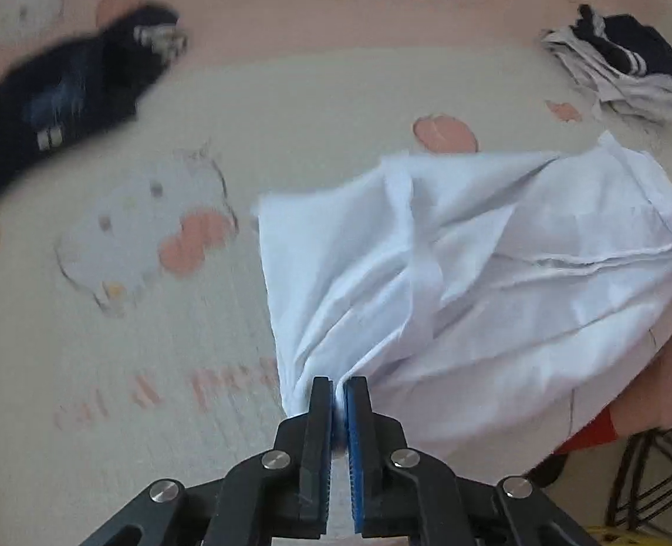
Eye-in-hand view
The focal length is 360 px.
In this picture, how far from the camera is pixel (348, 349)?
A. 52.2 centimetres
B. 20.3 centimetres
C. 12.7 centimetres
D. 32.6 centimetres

C. 12.7 centimetres

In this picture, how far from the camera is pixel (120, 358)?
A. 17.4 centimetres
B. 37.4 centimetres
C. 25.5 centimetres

A. 17.4 centimetres

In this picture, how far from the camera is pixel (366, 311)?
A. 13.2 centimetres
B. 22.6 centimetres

A. 13.2 centimetres

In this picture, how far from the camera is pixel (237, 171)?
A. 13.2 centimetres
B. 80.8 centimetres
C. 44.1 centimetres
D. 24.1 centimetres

D. 24.1 centimetres

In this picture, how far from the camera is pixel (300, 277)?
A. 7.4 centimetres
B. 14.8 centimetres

B. 14.8 centimetres

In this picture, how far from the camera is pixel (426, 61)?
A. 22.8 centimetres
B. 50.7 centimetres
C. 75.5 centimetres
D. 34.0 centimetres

D. 34.0 centimetres

